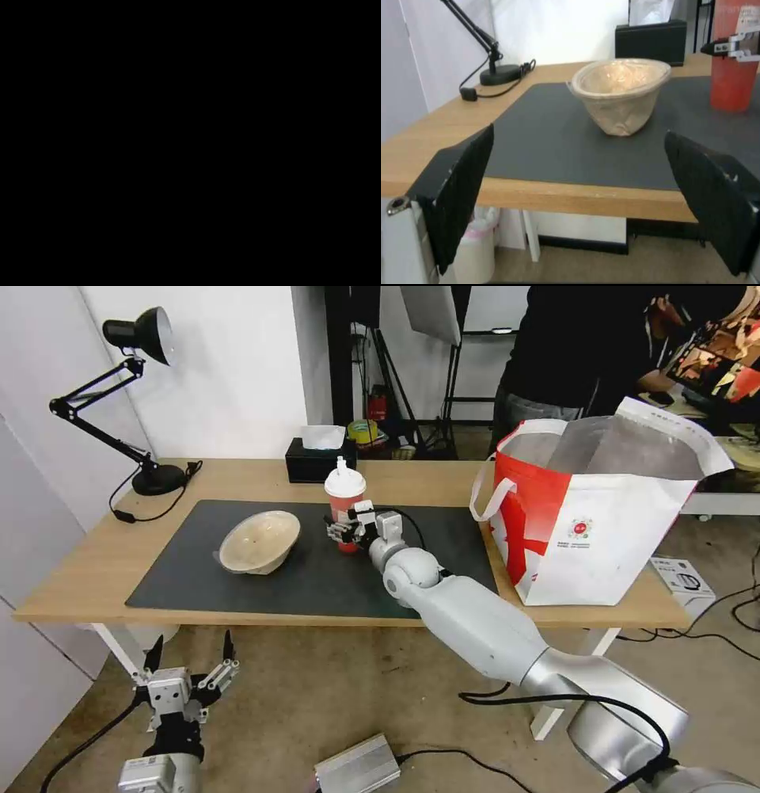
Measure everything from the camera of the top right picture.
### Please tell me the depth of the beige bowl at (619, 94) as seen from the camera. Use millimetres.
Estimated at 290 millimetres.

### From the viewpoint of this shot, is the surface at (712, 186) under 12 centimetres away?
Yes

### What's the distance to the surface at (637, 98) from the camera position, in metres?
About 0.305 metres.

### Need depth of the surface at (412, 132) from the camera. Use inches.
Close to 18.6 inches.

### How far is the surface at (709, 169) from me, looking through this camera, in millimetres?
95 millimetres.

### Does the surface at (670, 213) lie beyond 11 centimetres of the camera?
Yes

